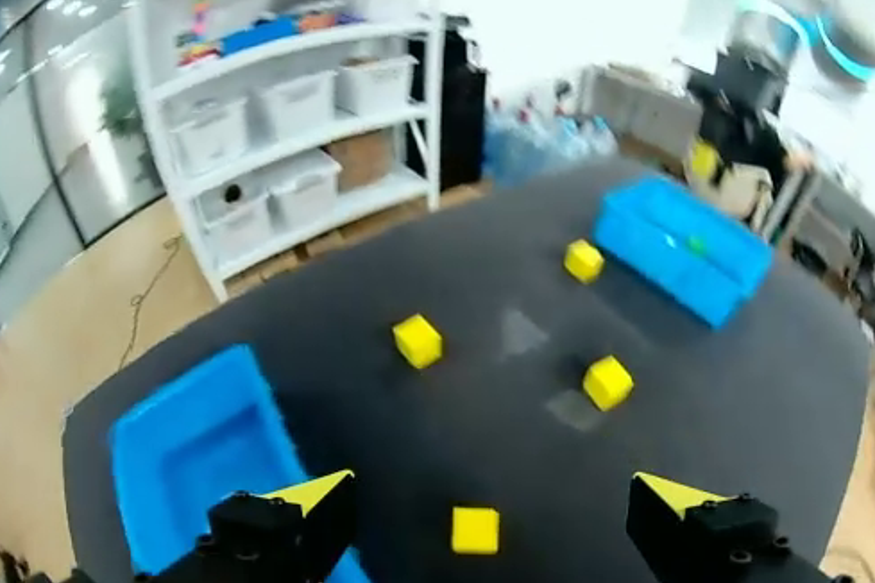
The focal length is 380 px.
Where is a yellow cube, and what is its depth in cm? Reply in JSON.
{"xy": [416, 340], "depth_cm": 34.3}
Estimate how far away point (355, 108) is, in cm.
124.6
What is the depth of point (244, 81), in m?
1.107
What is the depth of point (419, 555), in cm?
24.9
